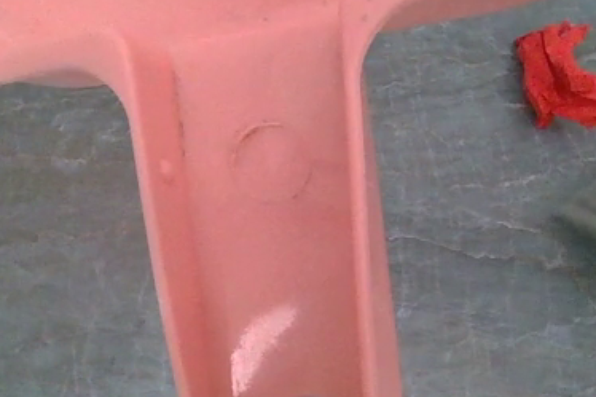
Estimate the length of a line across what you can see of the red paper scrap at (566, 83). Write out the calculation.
Real size ≈ 6.4 cm
Opposite edges: (545, 27), (581, 123)
Size in pixels = √((581 − 545)² + (123 − 27)²) = 103 px
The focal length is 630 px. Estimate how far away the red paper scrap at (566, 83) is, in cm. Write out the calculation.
Distance = focal length × real size / size in pixels = 630 × 6.4 / 103 = 39.1 cm
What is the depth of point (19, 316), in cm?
33.3
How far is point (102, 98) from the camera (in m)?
0.38
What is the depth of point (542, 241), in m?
0.36
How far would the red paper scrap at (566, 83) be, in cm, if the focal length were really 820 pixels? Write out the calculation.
Distance = focal length × real size / size in pixels = 820 × 6.4 / 103 = 51.0 cm
